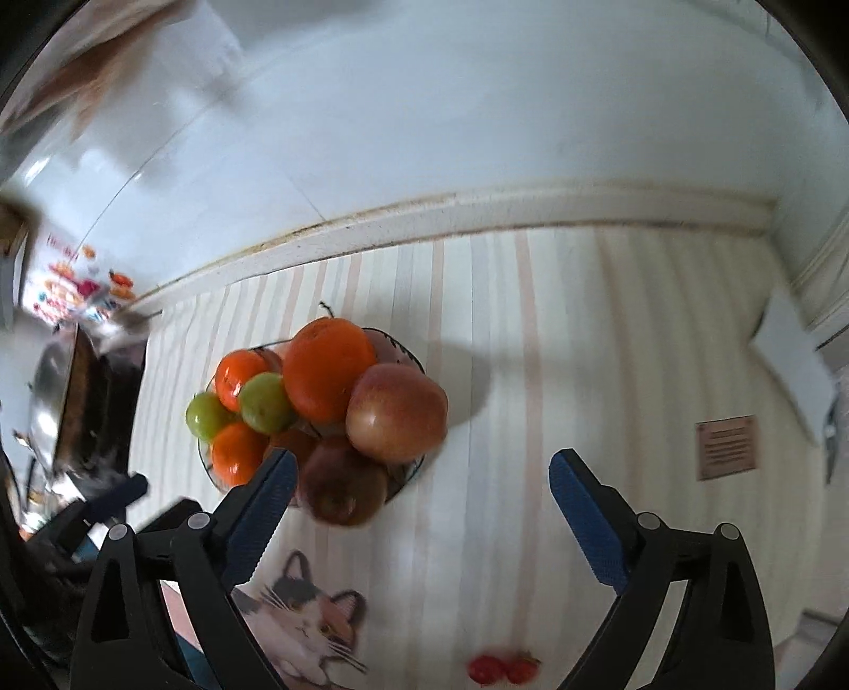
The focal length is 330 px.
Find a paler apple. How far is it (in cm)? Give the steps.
Position in the image: (396, 411)
Opposite edges: (347, 407), (446, 423)
Size in pixels = √((446 - 347)² + (423 - 407)²) = 100 px
True size ≈ 6.2 cm
Distance = focal length × true size / size in pixels = 330 × 6.2 / 100 = 20.5 cm
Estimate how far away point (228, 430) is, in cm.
26.8
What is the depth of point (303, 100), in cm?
18.5
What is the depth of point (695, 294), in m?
0.230
